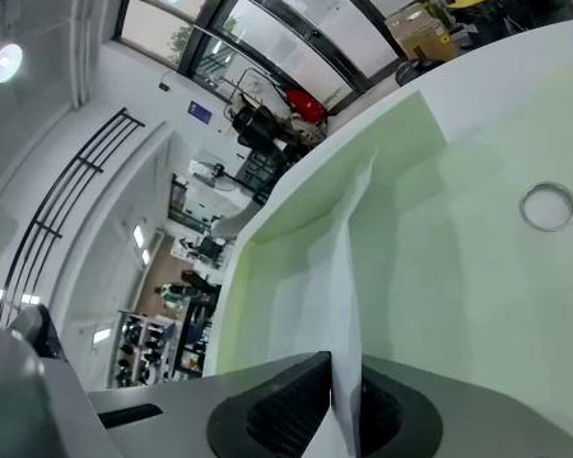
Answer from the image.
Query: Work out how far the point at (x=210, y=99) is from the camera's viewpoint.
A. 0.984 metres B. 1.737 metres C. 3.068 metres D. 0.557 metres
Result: C
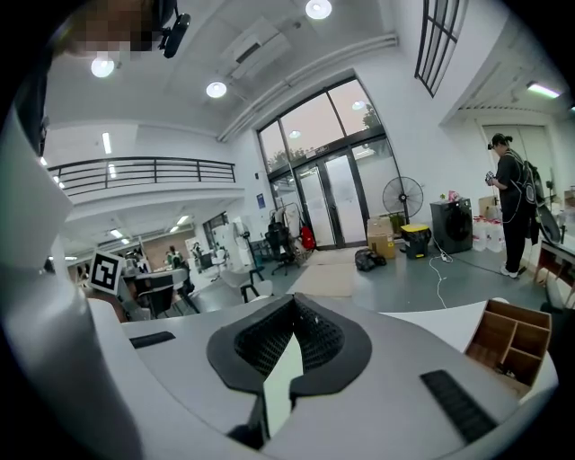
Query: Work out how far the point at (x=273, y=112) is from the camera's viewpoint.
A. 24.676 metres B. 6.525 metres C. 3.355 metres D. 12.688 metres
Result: C
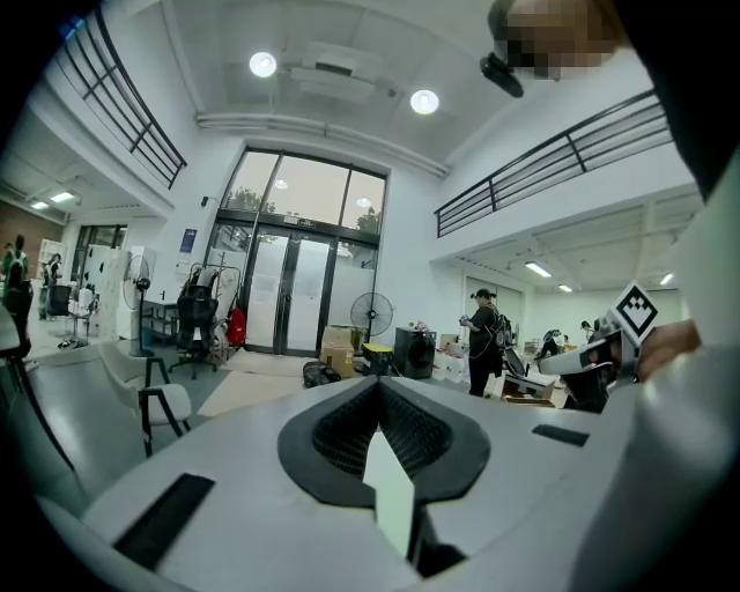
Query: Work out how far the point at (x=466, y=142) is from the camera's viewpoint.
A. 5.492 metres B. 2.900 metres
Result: B
